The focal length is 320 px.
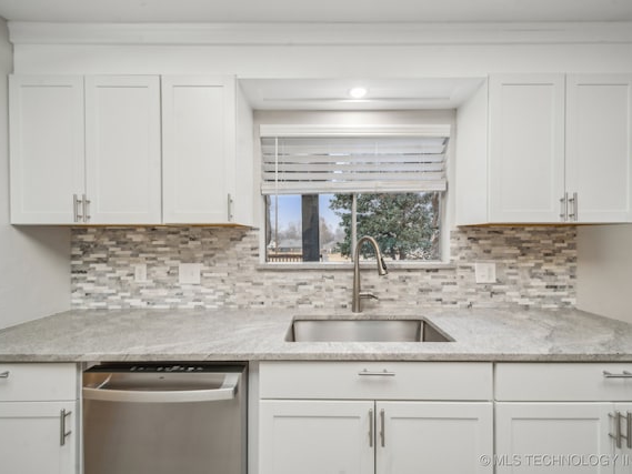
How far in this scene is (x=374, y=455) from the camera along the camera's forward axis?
3.95ft

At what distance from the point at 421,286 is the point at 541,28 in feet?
4.81

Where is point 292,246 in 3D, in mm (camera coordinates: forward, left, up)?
(2068, 149, -64)

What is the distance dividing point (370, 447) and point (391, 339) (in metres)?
0.66

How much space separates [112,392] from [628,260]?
272cm

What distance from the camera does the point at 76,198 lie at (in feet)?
5.27

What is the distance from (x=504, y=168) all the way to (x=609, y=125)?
1.73 feet

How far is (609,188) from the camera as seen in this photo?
4.98 ft

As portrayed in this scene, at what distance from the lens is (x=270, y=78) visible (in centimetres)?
162

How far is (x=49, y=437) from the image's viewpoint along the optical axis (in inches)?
48.9

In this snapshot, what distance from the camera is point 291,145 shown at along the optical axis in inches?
79.1

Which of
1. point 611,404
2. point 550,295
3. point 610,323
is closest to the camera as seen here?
point 611,404

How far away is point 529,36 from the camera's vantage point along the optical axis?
61.5 inches

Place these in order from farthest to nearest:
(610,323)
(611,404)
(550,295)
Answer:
(550,295)
(610,323)
(611,404)

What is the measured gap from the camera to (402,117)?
195 centimetres

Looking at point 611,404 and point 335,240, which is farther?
point 335,240

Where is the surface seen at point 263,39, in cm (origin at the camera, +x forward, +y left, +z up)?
(161, 26, 99)

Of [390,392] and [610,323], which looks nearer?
[390,392]

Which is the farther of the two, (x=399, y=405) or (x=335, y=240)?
(x=335, y=240)

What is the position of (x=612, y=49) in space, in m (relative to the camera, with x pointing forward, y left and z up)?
(1.56, -1.49, 0.94)

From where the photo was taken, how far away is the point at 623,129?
151 centimetres

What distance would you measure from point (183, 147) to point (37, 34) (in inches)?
36.2

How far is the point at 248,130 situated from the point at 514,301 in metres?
1.87
